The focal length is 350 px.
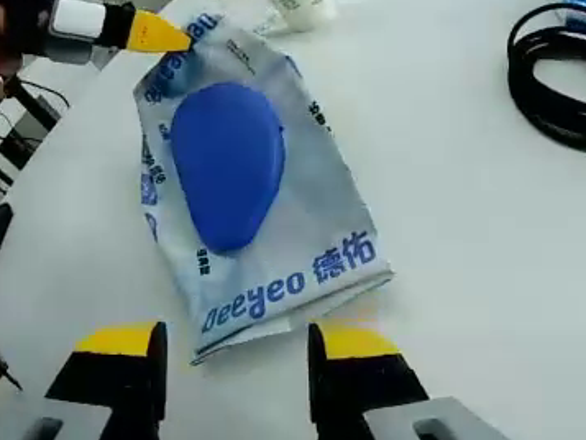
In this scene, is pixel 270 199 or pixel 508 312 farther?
pixel 270 199

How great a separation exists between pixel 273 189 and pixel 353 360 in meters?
0.11

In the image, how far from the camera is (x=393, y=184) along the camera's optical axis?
0.19 meters

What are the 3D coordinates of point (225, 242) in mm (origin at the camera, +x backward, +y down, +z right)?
(-188, 12, -36)

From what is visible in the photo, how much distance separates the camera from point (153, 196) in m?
0.22

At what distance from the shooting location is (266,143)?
18.7cm

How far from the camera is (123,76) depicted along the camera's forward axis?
470mm

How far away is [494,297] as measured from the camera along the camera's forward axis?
13.9 centimetres

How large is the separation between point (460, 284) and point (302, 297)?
2.97 inches

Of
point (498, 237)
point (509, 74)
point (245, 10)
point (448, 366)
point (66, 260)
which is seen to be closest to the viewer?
point (448, 366)

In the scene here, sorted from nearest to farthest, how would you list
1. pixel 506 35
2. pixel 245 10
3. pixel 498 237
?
pixel 498 237 → pixel 506 35 → pixel 245 10

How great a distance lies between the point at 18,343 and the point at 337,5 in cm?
47.2

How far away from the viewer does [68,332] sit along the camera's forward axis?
212 millimetres

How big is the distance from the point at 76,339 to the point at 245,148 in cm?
18.2

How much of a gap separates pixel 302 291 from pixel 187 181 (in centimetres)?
9.8

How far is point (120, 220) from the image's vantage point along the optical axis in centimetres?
26.2

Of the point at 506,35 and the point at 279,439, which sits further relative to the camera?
the point at 506,35

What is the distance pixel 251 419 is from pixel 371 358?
0.09 metres

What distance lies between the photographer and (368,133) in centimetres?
21.8

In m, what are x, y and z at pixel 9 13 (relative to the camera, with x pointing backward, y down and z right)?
(-0.115, -0.109, -0.151)

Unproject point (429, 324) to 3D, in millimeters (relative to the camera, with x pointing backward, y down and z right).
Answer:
(-146, 48, 63)

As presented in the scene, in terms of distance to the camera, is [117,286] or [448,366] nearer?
[448,366]

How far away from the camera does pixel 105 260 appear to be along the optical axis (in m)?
0.24
